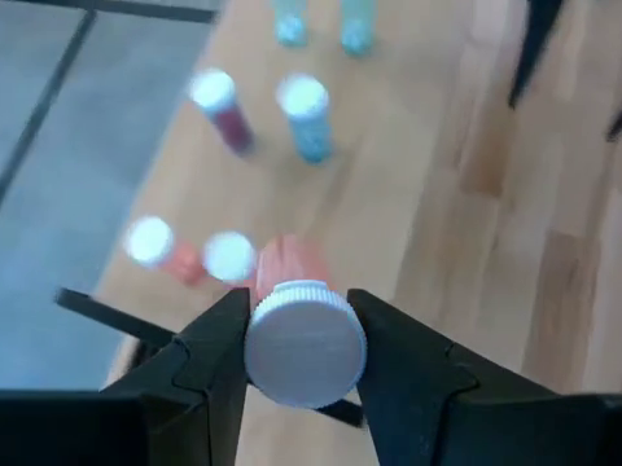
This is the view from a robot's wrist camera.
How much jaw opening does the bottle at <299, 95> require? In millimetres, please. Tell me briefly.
23 mm
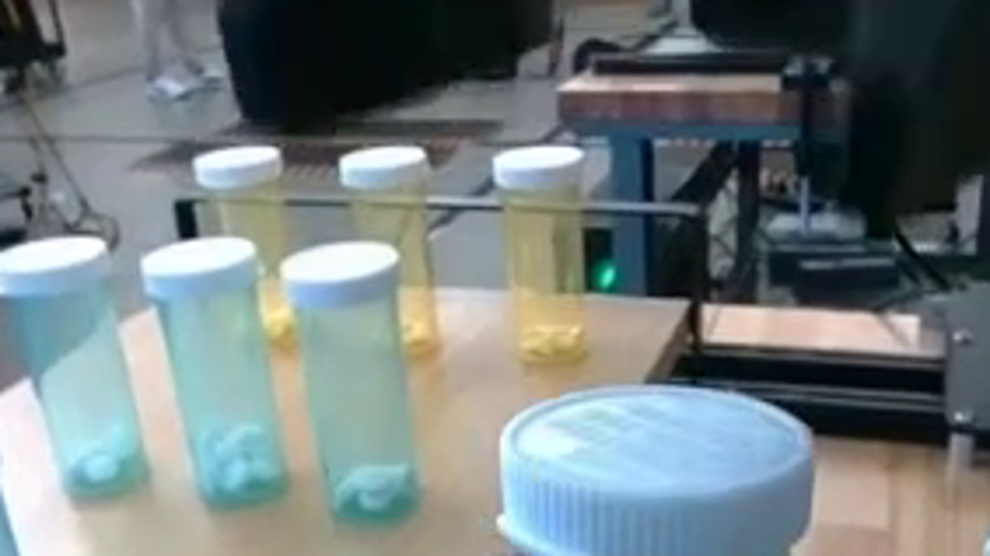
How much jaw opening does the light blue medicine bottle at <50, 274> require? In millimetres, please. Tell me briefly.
23 mm
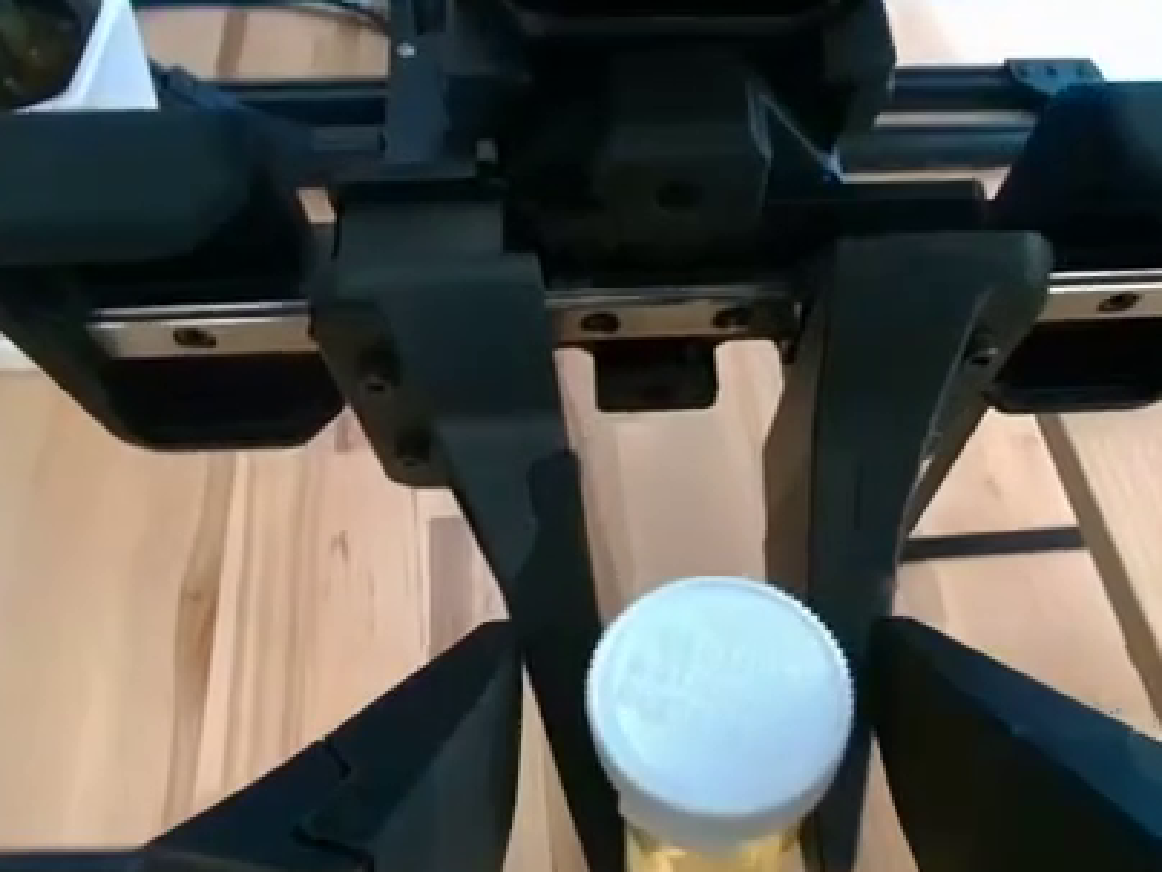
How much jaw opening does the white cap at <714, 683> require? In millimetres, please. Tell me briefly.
26 mm
